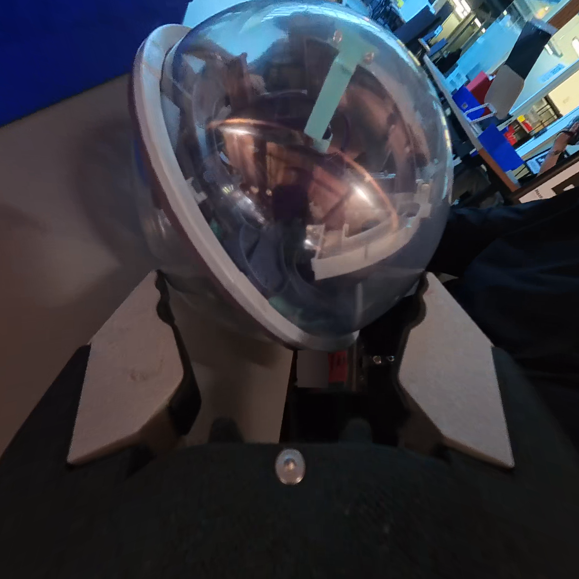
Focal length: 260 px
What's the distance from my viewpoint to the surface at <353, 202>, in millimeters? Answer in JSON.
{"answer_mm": 93}
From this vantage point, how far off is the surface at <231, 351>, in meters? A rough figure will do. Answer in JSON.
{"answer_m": 0.17}
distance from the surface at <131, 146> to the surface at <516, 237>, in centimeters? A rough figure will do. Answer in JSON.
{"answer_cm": 44}
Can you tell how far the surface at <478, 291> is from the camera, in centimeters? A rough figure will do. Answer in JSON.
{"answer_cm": 32}
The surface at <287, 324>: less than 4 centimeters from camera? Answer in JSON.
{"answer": false}
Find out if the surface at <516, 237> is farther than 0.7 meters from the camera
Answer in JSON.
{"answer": false}
